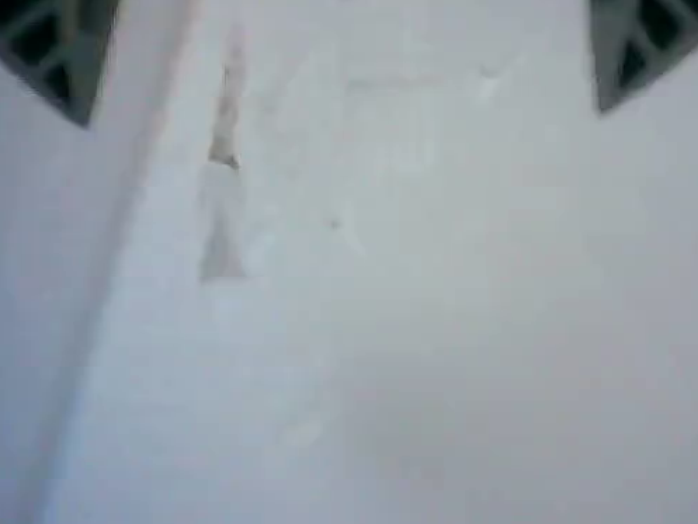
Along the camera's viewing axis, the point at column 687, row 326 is 17cm out.
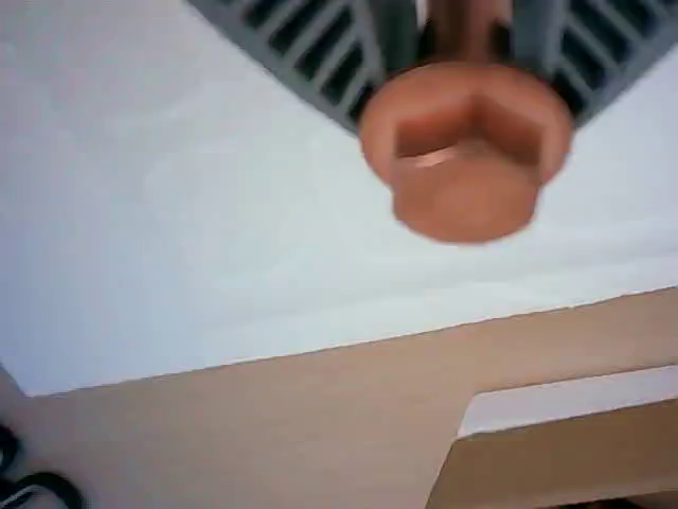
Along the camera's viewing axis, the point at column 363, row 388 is 28cm out.
